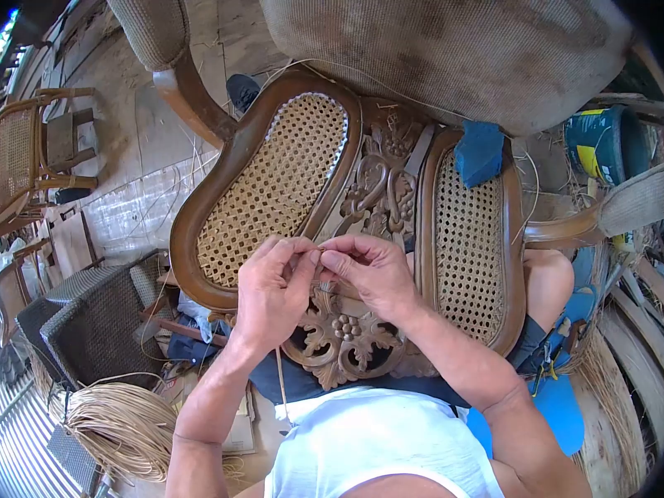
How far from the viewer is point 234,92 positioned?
0.601 meters

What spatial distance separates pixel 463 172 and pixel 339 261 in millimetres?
262

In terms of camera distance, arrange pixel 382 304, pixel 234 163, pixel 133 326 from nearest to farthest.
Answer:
pixel 382 304 < pixel 234 163 < pixel 133 326

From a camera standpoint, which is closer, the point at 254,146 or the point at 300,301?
the point at 300,301

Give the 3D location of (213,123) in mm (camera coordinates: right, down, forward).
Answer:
(-164, -180, 301)

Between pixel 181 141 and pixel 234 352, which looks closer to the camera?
pixel 234 352

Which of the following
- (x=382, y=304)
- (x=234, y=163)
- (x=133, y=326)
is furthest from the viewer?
(x=133, y=326)

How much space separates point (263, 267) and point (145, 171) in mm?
892

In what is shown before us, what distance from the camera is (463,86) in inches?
12.18

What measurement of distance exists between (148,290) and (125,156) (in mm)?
632

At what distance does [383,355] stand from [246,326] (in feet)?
0.987

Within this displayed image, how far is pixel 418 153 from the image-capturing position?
42.7cm

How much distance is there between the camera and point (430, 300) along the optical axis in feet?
1.303

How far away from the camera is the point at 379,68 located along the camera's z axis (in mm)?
338

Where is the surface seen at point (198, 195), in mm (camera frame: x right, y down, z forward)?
(-190, -79, 325)

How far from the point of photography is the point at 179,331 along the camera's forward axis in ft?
2.392

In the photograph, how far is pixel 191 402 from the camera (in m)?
0.257

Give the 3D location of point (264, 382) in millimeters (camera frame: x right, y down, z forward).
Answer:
(-122, 243, 410)

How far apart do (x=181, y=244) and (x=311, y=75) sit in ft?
1.201

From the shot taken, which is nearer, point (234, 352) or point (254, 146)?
point (234, 352)

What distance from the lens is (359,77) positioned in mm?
373

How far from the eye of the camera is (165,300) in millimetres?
854

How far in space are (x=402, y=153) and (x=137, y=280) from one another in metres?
1.199
